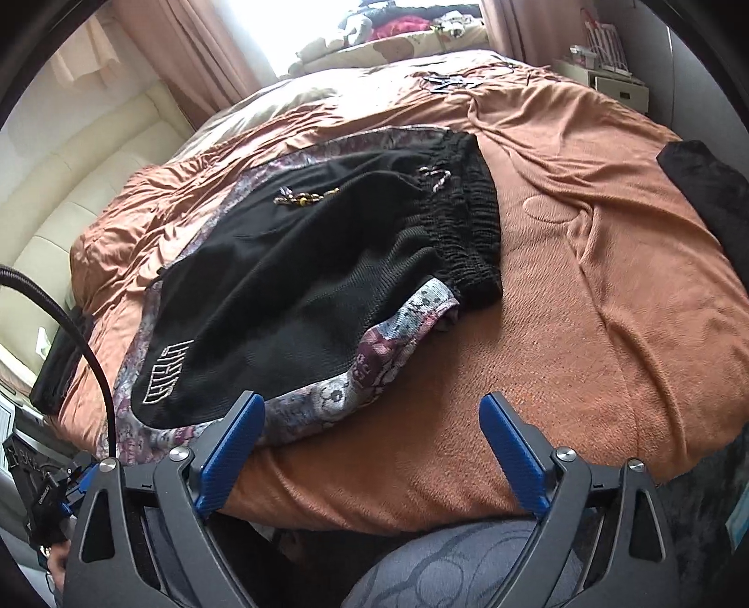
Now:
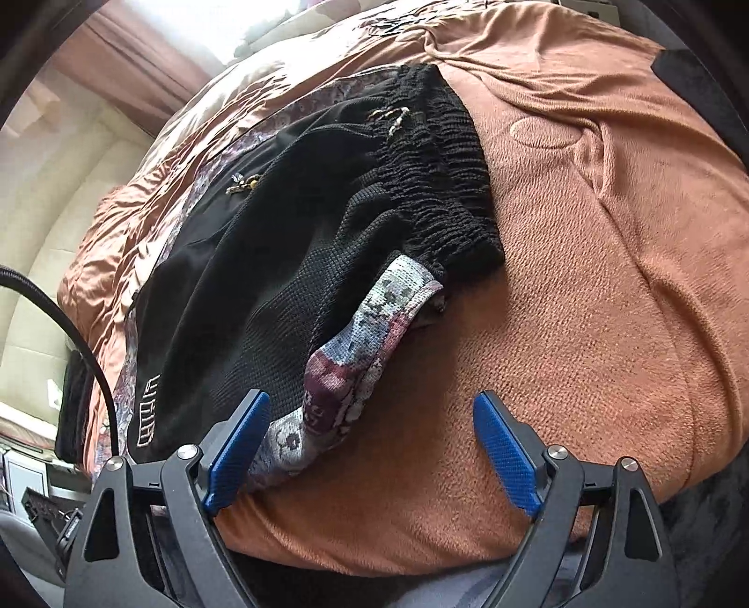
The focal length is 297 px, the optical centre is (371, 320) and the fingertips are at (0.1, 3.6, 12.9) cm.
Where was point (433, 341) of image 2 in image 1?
[445, 342]
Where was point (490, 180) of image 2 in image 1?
[501, 240]
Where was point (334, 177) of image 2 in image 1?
[386, 213]
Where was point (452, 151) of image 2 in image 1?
[477, 213]
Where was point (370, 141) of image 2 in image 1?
[417, 192]
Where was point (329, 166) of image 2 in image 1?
[383, 204]
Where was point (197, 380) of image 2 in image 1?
[234, 346]
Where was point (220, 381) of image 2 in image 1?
[261, 349]
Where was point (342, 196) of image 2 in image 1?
[392, 230]
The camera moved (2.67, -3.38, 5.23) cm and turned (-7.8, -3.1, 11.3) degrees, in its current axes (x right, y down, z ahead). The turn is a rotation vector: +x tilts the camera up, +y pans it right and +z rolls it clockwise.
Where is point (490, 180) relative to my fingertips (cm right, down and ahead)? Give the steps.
Same point in image 1: (501, 240)
Lens distortion: too large to triangulate
Estimated depth ≈ 13.6 cm
Right of the camera ≈ 6.3 cm
Down from the camera ≈ -7.5 cm
From the fingertips = (right, down, depth) − fingertips = (6.3, -7.5, 13.6) − (0.1, 3.6, 12.9) = (6.2, -11.1, 0.7) cm
Would the fingertips close on that exact spot? no
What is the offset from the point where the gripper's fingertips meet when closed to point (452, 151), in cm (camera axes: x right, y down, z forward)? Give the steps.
Same point in image 1: (477, 213)
Lens distortion: too large to triangulate
Estimated depth ≈ 13.6 cm
Right of the camera ≈ 4.4 cm
Down from the camera ≈ -9.1 cm
From the fingertips = (right, down, depth) − fingertips = (4.4, -9.1, 13.6) − (0.1, 3.6, 12.9) = (4.3, -12.7, 0.7) cm
Would the fingertips close on that exact spot? no
